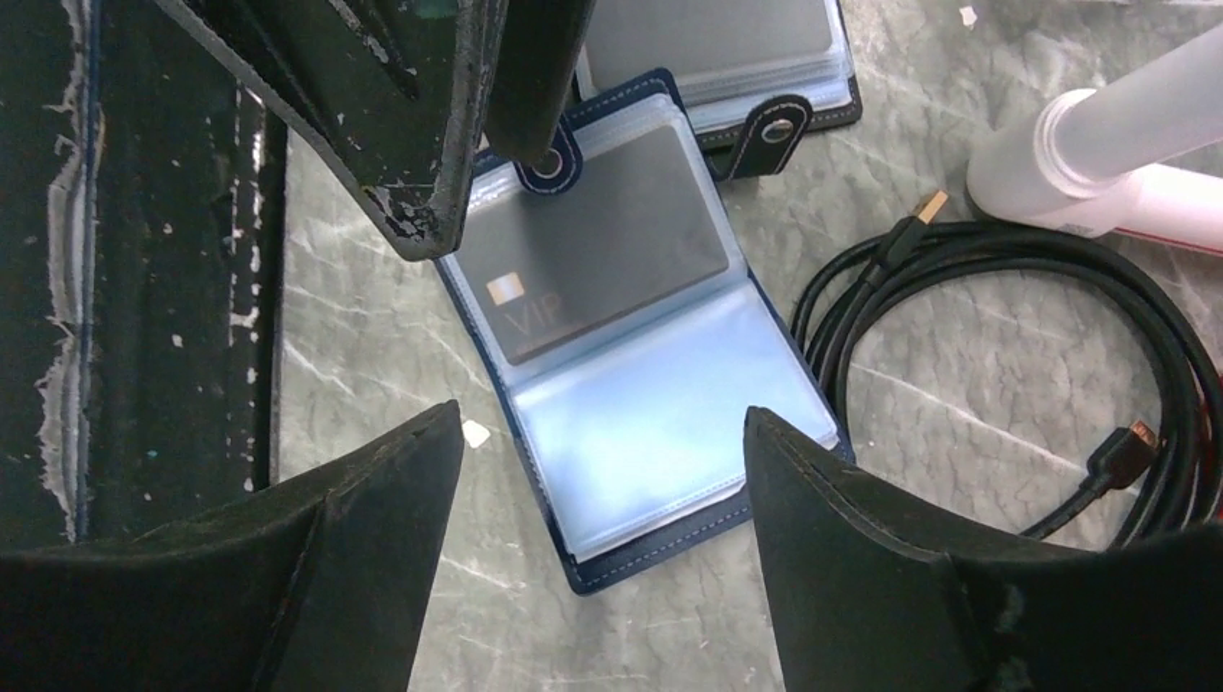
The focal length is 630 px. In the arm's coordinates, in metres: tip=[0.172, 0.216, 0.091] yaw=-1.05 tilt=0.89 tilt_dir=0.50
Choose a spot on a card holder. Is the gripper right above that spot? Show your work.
Card holder: at (626, 327)
Spot straight below the gripper: (602, 400)
Offset right in the picture ≈ 0.009 m
Offset up in the picture ≈ 0.025 m
Picture right, in the arm's axes = (cos(yaw), sin(yaw)) = (cos(-1.05), sin(-1.05)) = (0.498, -0.867)
Picture up, in the arm's axes = (-sin(yaw), cos(yaw)) = (0.867, 0.498)
Move = offset right * picture right + offset up * picture up = 0.009 * (0.498, -0.867) + 0.025 * (0.867, 0.498) = (0.026, 0.005) m
Target = tip + move = (0.172, 0.216) + (0.026, 0.005) = (0.198, 0.221) m
Distance to move = sqrt(0.026^2 + 0.005^2) = 0.026 m
Lined up (within 0.02 m)? 0.026 >= 0.02, so no
